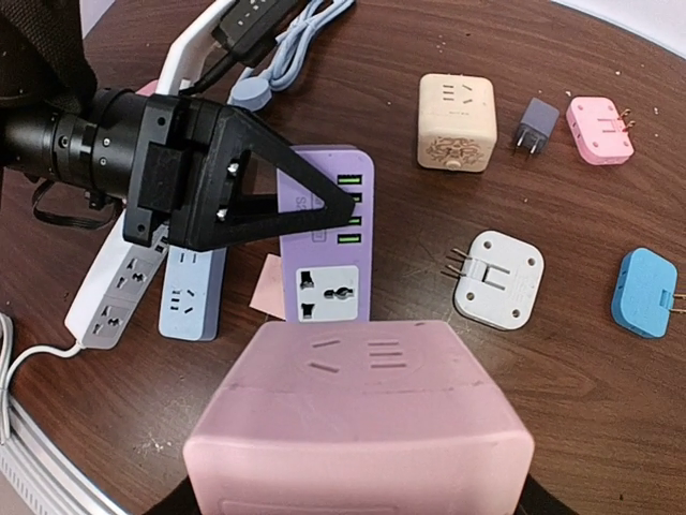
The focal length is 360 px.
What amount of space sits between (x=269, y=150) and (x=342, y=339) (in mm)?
93

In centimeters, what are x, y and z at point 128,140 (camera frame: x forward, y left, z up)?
(14.2, 10.2, 5.3)

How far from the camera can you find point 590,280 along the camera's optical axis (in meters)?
0.245

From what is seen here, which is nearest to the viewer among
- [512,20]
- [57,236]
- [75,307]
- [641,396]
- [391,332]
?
[391,332]

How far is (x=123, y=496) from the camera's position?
0.255 metres

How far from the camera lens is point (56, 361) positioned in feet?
0.997

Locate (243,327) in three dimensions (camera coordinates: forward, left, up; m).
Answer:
(0.280, 0.084, -0.058)

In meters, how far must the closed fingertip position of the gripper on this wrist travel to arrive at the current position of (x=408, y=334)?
0.037

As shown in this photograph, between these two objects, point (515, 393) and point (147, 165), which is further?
point (515, 393)

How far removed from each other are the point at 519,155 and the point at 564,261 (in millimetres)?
98

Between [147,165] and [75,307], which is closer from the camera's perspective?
[147,165]

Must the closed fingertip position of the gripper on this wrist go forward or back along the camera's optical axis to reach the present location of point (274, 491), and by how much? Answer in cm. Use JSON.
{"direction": "back", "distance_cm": 4.3}

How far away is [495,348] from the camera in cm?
24.6

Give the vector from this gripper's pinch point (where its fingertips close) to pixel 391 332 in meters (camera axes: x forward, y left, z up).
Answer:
(0.004, -0.010, 0.034)

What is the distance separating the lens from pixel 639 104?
0.275 meters

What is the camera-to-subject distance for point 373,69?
328mm

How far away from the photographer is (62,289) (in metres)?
0.325

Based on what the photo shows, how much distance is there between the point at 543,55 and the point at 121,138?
385 millimetres

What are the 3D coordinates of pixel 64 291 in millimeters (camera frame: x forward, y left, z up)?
(324, 320, -41)

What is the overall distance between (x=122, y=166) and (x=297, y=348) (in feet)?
0.421

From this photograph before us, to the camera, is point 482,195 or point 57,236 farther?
point 57,236

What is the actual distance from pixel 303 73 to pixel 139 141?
0.259m

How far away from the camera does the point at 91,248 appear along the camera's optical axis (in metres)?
0.330

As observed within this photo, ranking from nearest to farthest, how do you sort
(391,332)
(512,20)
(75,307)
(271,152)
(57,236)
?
(391,332) < (271,152) < (75,307) < (512,20) < (57,236)

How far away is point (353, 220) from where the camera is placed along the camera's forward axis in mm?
186

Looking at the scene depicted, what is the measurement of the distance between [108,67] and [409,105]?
45.9 cm

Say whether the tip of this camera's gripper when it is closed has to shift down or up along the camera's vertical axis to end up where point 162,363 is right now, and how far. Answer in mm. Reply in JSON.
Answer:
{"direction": "down", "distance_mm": 41}
